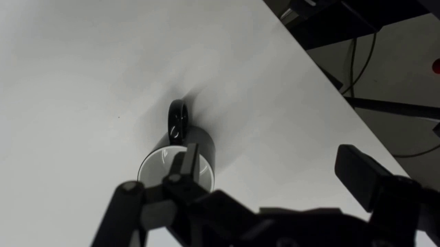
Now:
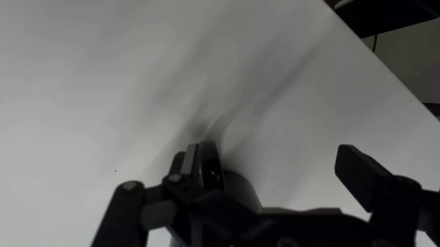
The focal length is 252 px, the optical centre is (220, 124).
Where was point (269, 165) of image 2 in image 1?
[227, 126]
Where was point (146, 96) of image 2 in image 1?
[146, 67]
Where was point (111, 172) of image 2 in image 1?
[117, 118]
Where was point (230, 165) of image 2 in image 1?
[199, 122]
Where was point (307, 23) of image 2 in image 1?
[261, 27]
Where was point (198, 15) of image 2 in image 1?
[186, 15]
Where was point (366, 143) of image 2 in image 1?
[298, 118]
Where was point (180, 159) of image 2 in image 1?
on the gripper
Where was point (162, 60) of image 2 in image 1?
[159, 43]
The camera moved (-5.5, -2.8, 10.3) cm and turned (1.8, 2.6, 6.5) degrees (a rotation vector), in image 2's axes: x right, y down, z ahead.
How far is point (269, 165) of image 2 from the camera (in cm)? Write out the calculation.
Match in image 1: (227, 126)
Lens distortion: small
Without the rotation = (227, 126) rotated by (-1.8, -2.6, -6.5) degrees = (216, 134)
Parallax in x = 216 − 269 = -53 px
Pixels from centre = 216 − 220 = -4 px
Depth = (focal length × move right − pixels from centre × move ahead) ÷ parallax = (252 × (-5.5) − (-4) × 10.3) ÷ (-53) = (-1386 − (-41.2)) ÷ (-53) = -1344.8 ÷ (-53) = 25.4 cm
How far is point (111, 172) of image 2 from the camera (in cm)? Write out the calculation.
Match in image 1: (117, 118)
Lens distortion: small
Without the rotation = (117, 118) rotated by (-1.8, -2.6, -6.5) degrees = (104, 138)
Parallax in y = 138 − 172 = -34 px
Pixels from centre = 138 − 124 = 14 px
Depth = (focal length × move down − pixels from centre × move ahead) ÷ parallax = (252 × (-2.8) − 14 × 10.3) ÷ (-34) = (-705.6 − 144.2) ÷ (-34) = -849.8 ÷ (-34) = 25.0 cm
